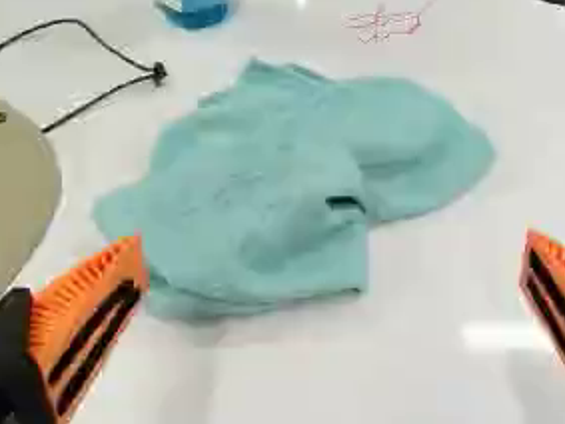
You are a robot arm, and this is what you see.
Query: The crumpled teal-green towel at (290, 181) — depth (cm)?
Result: roughly 29.0 cm
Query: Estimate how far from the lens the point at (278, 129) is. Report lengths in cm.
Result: roughly 35.8 cm
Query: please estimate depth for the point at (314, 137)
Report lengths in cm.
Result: roughly 34.7 cm
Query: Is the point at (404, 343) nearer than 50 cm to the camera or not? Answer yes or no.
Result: yes
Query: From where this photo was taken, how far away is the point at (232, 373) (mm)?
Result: roughly 251 mm
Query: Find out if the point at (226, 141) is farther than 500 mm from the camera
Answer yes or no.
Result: no
